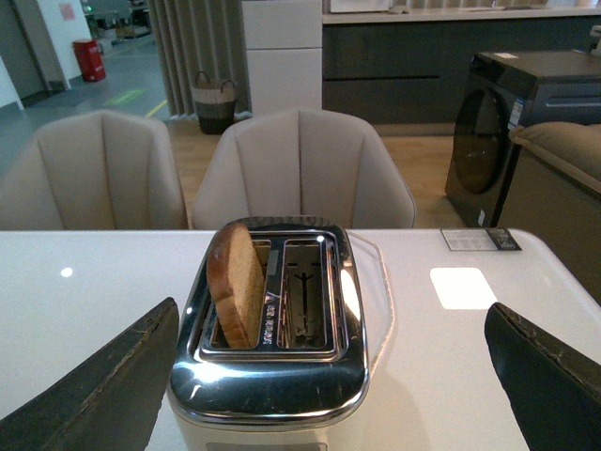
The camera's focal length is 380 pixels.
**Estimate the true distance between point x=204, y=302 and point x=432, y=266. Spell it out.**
Four hundred fifty-seven millimetres

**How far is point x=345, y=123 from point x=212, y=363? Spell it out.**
Seven hundred twenty-four millimetres

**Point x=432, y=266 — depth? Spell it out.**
Six hundred sixty-one millimetres

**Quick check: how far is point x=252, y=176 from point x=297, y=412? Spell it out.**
Seven hundred eight millimetres

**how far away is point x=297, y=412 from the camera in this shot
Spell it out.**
Two hundred forty-three millimetres

